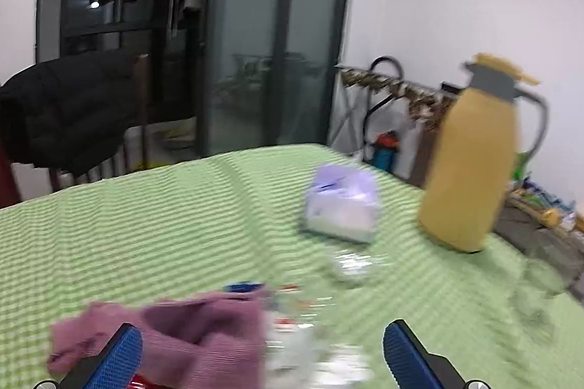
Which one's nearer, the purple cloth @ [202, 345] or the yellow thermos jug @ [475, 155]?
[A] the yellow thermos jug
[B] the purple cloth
[B] the purple cloth
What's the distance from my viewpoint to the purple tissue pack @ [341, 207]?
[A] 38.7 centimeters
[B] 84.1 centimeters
[A] 38.7 centimeters
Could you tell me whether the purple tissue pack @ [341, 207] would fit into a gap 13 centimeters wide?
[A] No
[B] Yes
[B] Yes
